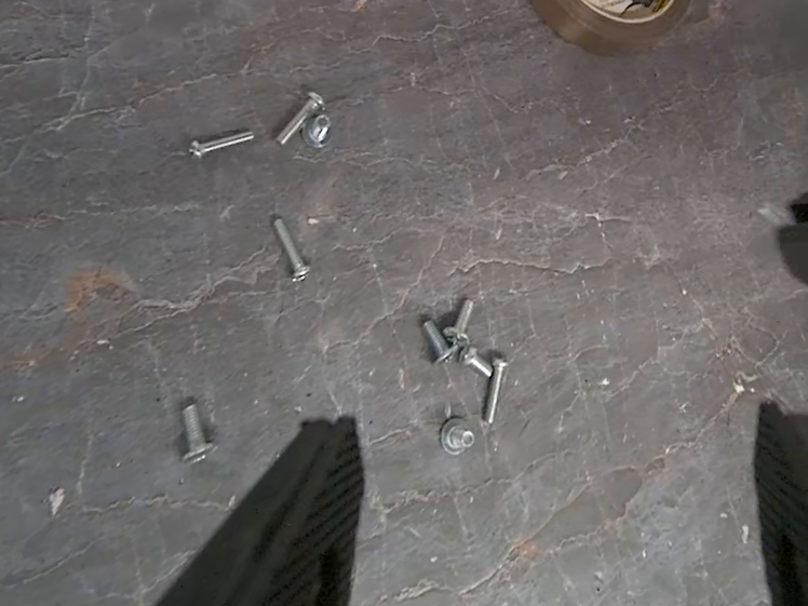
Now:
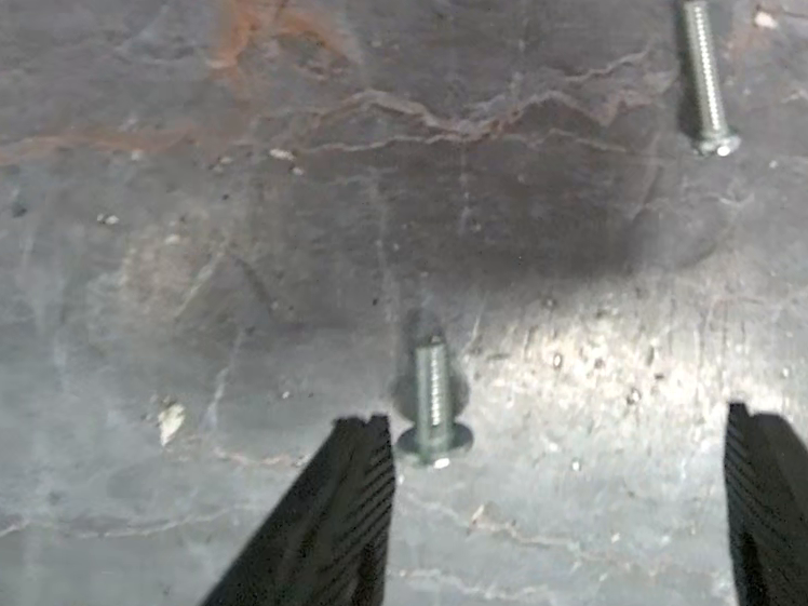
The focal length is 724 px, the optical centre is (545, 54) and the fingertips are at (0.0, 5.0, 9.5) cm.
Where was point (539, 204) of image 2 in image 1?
[230, 328]
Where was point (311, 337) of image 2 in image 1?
[128, 428]
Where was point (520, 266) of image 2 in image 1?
[227, 360]
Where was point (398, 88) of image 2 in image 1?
[154, 296]
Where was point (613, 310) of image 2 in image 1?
[276, 368]
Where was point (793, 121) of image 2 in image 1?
[337, 258]
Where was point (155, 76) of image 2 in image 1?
[39, 323]
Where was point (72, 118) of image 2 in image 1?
out of view
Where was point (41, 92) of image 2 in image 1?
out of view
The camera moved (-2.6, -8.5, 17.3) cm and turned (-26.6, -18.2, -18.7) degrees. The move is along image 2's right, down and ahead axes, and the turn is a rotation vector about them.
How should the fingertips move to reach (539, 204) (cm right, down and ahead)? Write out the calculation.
In image 1: (230, 328)
Lens distortion: small, but non-square pixels can throw off triangulation
Depth by eye ~ 11.2 cm
Right of the camera = (x - centre x) * depth / focal length = (539 - 545) * 11.2 / 724 = -0.1 cm
Down from the camera = (y - centre y) * depth / focal length = (204 - 54) * 11.2 / 724 = 2.3 cm
From the fingertips = (right, down, depth) - fingertips = (-0.1, 2.3, 11.2) - (0.0, 5.0, 9.5) = (-0.1, -2.7, 1.7) cm
Between the fingers? no
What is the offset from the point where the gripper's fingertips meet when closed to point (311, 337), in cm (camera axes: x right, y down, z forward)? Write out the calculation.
In image 1: (128, 428)
Lens distortion: small
Without the rotation = (128, 428) rotated by (26.6, 18.2, 18.7) degrees = (386, -42)
Disparity in y = -42 - 337 = -379 px
Pixels from centre = -42 - 54 = -96 px
Depth = (focal length * move down - pixels from centre * move ahead) / disparity = (724 * (-8.5) - (-96) * 17.3) / (-379) = (-6154 - (-1660.8)) / (-379) = -4493.2 / (-379) = 11.9 cm
Right of the camera ~ -3.8 cm
Down from the camera ~ 4.3 cm
From the fingertips = (right, down, depth) - fingertips = (-3.8, 4.3, 11.9) - (0.0, 5.0, 9.5) = (-3.8, -0.7, 2.4) cm
Between the fingers? no
